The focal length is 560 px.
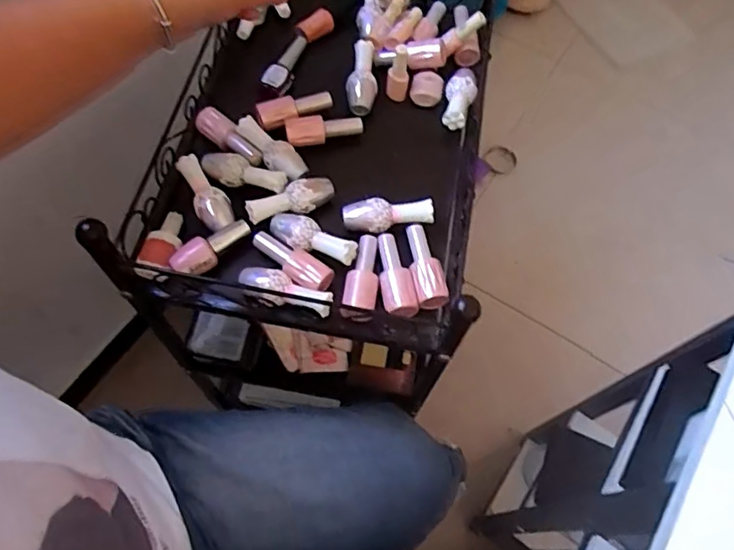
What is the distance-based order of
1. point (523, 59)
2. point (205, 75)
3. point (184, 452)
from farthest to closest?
point (523, 59), point (205, 75), point (184, 452)

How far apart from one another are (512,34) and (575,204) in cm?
55.2

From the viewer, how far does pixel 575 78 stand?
5.038ft

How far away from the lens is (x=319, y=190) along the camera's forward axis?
58.0cm

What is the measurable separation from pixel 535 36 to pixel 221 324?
127.0cm

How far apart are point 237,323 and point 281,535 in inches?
11.57

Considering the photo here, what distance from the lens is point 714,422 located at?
424mm

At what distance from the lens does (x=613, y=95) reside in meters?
1.546

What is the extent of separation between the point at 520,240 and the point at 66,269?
0.956m

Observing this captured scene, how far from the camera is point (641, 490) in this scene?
548 mm

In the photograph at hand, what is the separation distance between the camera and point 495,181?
139.7cm

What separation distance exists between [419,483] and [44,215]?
565 millimetres

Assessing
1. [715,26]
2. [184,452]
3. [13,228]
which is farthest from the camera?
[715,26]

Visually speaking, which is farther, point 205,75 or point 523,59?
point 523,59

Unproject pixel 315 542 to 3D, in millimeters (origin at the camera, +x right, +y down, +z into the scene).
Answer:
(-52, 270, 565)

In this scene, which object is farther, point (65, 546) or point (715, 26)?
point (715, 26)

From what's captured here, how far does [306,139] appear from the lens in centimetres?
62.2

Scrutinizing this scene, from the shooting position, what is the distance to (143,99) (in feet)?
1.979

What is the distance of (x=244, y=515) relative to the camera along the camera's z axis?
51.9cm

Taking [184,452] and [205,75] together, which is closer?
[184,452]

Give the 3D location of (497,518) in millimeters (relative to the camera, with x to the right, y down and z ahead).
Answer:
(213, 398, 915)

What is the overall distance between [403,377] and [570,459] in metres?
0.279

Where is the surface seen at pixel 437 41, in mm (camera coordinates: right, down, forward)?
(82, -273, 653)
